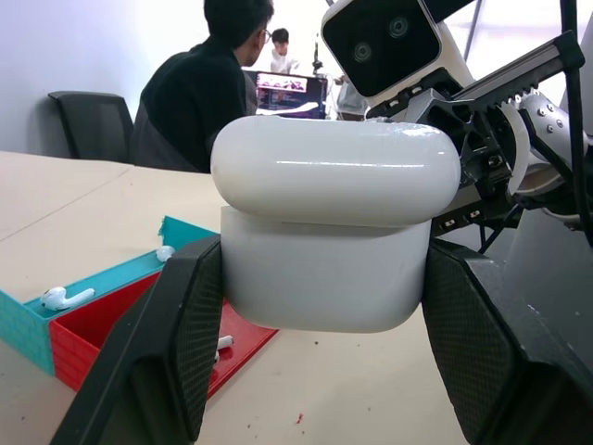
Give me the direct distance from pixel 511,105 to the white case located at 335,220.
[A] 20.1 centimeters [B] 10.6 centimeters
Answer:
[B] 10.6 centimeters
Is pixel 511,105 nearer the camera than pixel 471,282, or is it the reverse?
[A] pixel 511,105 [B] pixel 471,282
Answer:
[B] pixel 471,282
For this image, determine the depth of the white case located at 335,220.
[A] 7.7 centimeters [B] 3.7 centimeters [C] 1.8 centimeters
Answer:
[A] 7.7 centimeters
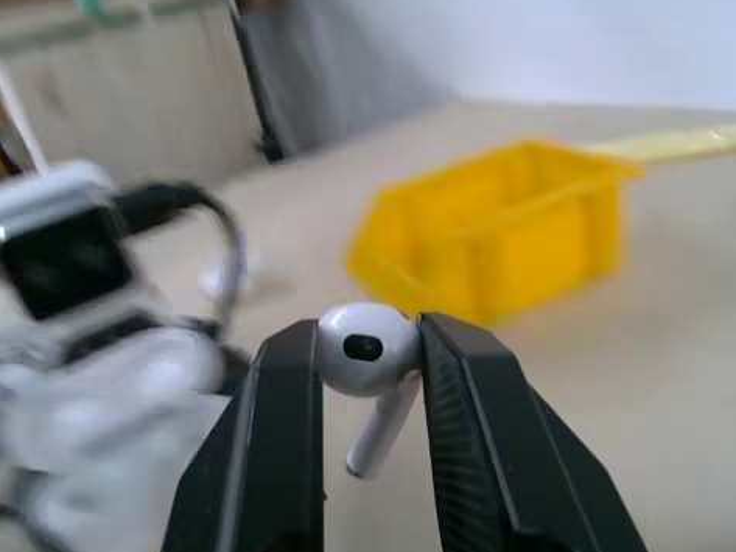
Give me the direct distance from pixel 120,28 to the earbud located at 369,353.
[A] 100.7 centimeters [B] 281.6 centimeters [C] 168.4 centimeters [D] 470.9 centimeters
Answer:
[A] 100.7 centimeters
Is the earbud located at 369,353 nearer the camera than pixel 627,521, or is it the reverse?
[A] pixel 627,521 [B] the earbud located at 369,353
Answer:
[A] pixel 627,521
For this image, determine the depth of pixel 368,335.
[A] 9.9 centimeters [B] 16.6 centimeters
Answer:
[A] 9.9 centimeters
